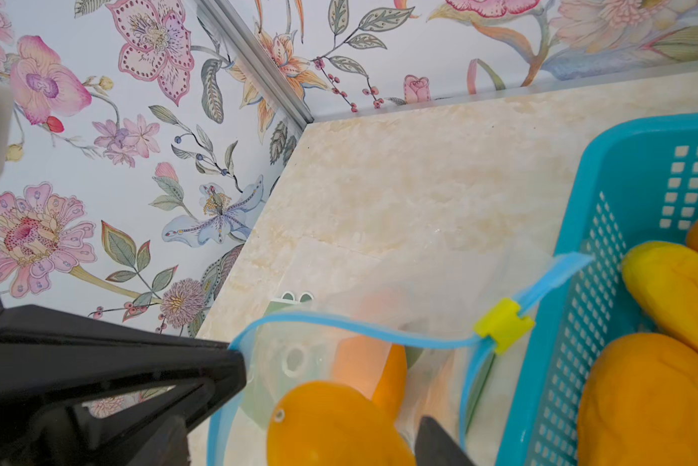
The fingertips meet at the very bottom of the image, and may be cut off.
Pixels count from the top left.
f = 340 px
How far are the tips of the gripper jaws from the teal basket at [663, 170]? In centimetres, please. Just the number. 32.7
